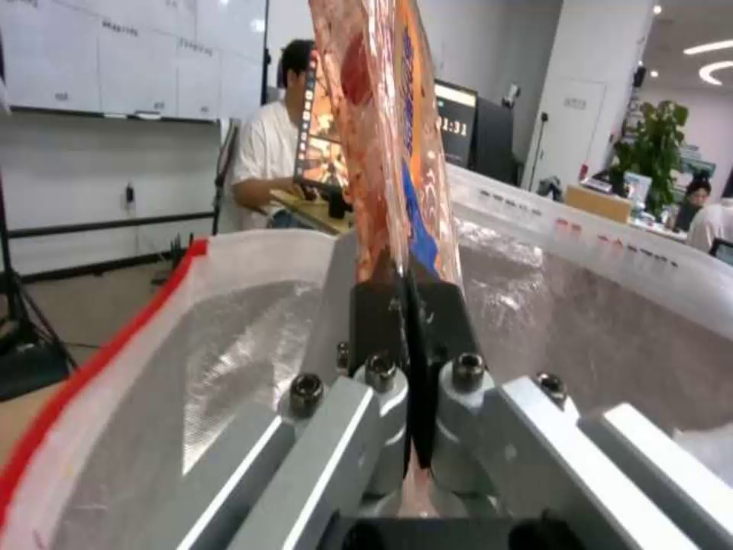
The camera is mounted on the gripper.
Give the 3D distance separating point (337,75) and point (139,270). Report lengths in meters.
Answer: 2.930 m
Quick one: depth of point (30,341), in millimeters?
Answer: 1663 mm
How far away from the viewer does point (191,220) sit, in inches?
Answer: 113.0 in
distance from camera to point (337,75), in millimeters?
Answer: 144 mm
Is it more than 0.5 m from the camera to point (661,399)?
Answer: No
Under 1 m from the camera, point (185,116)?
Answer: No
